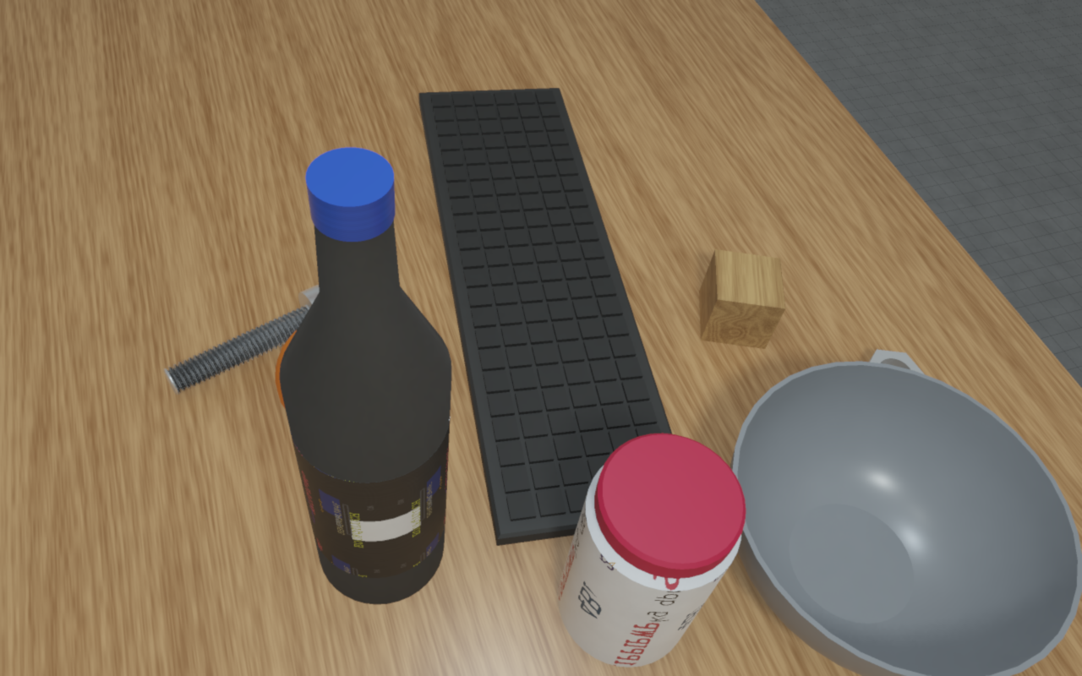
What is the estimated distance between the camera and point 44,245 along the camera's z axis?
65.7 cm

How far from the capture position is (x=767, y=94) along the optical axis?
34.15 inches

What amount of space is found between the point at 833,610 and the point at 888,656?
0.133 ft

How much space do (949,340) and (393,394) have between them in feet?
1.655

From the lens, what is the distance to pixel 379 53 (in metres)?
0.842

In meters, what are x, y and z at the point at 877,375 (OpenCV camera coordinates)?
(0.216, 0.024, 0.567)

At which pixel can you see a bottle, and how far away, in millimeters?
(368,394), 362 millimeters

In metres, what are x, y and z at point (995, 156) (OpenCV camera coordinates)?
(1.015, -0.405, 1.975)

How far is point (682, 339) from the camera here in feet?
2.188

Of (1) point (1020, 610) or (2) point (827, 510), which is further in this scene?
(2) point (827, 510)

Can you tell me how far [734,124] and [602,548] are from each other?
531 millimetres

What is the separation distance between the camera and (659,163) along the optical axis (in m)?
0.787

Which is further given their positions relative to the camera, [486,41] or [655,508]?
[486,41]

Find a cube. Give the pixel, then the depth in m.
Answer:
(741,299), 0.631 m

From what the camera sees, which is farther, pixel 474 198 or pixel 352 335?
pixel 474 198

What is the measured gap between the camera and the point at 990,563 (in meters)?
0.545

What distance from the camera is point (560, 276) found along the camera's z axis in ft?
2.197

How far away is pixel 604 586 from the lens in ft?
1.444

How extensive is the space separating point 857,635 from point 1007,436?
15.3 cm
